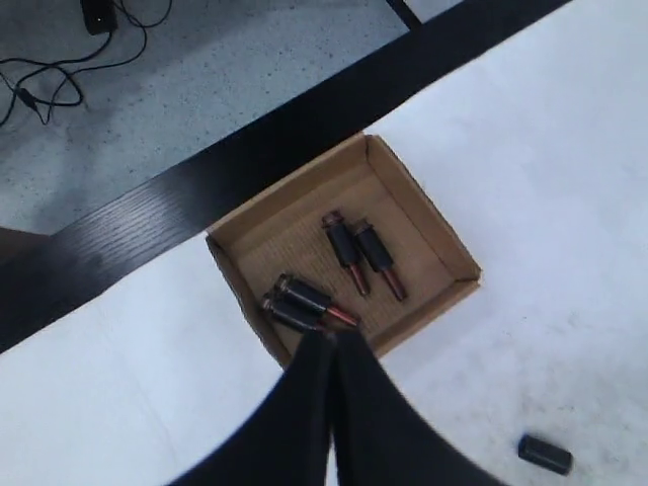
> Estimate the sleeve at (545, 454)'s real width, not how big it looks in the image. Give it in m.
I'd estimate 0.018 m.
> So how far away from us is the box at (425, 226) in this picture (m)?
The depth is 0.408 m.
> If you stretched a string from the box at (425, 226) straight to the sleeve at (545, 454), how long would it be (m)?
Close to 0.187 m.
